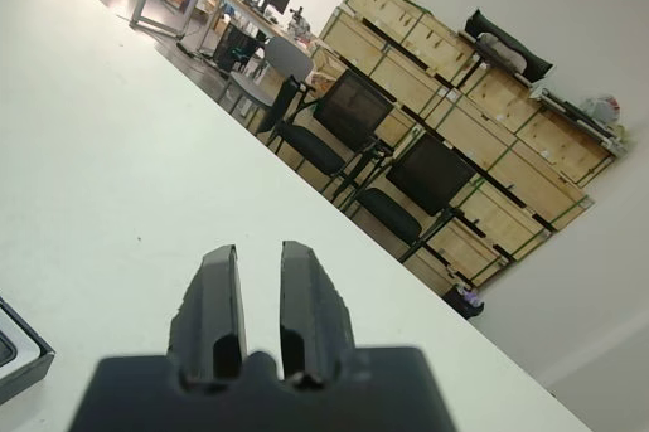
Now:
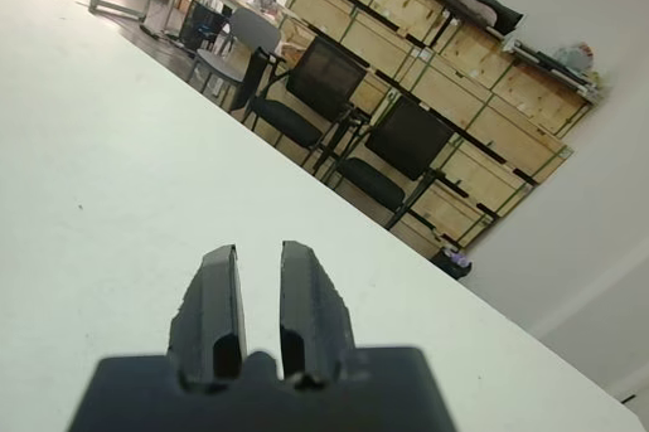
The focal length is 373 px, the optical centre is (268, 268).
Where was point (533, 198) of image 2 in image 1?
[551, 244]
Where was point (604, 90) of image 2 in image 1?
[628, 143]
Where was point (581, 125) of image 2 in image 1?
[603, 176]
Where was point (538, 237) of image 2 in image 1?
[553, 284]
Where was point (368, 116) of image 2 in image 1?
[391, 149]
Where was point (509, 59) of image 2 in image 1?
[536, 106]
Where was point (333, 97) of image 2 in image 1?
[358, 128]
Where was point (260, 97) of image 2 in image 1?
[287, 122]
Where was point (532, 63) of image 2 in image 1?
[558, 112]
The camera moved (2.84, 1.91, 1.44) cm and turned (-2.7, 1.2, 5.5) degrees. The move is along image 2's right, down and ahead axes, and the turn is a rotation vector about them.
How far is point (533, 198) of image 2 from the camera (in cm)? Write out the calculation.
In image 1: (551, 244)
Lens distortion: small
Corrected for the turn = (551, 244) rotated by (2.7, -1.2, -5.5) degrees = (536, 200)
Shift in x = 536 - 533 = 3 px, too small to triangulate
Depth by eye ~ 260.9 cm
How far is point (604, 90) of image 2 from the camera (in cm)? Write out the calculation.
In image 1: (628, 143)
Lens distortion: too large to triangulate
Depth by eye ~ 240.7 cm
